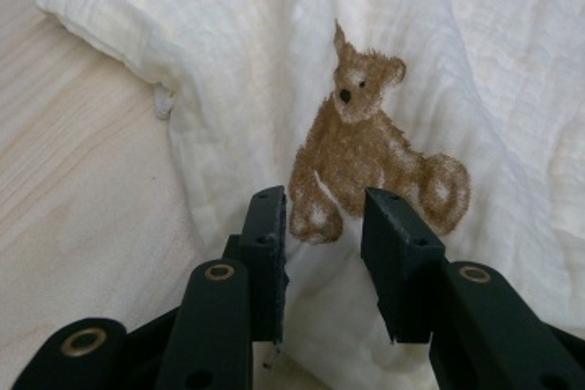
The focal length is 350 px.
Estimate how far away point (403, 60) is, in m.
0.12
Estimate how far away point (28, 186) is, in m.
0.12
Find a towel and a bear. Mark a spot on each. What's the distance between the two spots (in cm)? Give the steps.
Towel: at (447, 101), depth ~ 11.5 cm
Bear: at (358, 155), depth ~ 10.4 cm
Gap in the image plane ~ 3.7 cm
Depth gap = 11.5 - 10.4 = 1.1 cm
Total distance = sqrt(gap in the image plane**2 + depth gap**2) = sqrt(3.7**2 + 1.1**2) = 3.9 cm
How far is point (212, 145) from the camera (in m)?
0.11
